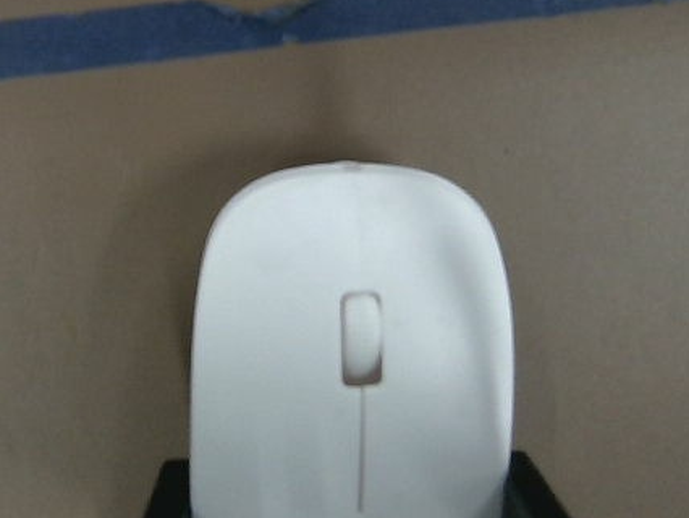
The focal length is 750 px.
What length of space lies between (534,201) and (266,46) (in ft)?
0.20

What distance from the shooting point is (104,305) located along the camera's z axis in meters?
0.14

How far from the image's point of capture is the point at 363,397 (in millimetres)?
138

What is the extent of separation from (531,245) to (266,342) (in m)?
0.06

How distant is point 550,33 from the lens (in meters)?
0.14

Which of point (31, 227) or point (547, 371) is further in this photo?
point (547, 371)

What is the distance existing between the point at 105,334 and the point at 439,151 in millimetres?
75

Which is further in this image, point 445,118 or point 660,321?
point 660,321

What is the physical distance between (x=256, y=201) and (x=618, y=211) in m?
0.08

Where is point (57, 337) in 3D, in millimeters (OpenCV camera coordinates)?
(-57, 16, 145)

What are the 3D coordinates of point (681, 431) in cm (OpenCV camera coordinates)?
(7.7, 3.9, 17.8)

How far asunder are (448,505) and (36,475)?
0.08 m

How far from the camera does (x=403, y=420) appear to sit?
0.14 meters

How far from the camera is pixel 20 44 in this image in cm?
12.8

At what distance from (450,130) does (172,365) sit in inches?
2.87

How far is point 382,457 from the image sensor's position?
0.14 metres

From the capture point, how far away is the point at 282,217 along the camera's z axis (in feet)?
0.43

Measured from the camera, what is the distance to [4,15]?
0.13 m

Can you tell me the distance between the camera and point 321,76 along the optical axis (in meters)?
0.14

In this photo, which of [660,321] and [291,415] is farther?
[660,321]

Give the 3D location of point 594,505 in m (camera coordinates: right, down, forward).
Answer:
(0.057, 0.057, 0.180)
